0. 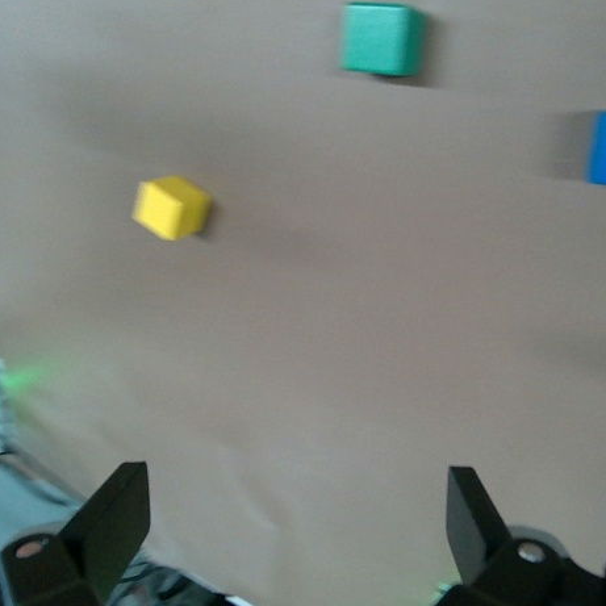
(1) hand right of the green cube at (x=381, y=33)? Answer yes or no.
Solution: no
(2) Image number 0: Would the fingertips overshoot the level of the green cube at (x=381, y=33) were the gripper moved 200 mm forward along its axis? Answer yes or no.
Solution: no
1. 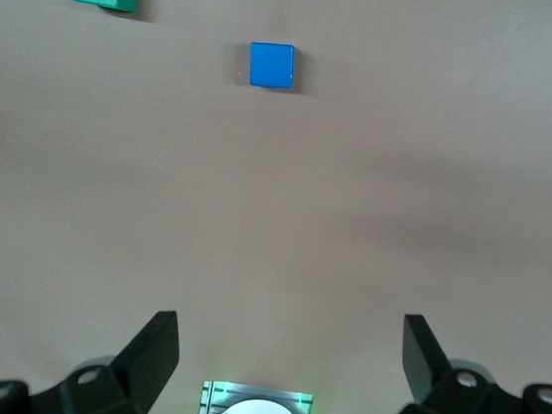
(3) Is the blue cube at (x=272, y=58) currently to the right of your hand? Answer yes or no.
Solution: no
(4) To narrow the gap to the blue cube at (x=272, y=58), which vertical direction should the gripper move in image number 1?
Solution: up
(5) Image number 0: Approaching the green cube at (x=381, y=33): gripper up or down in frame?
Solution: up
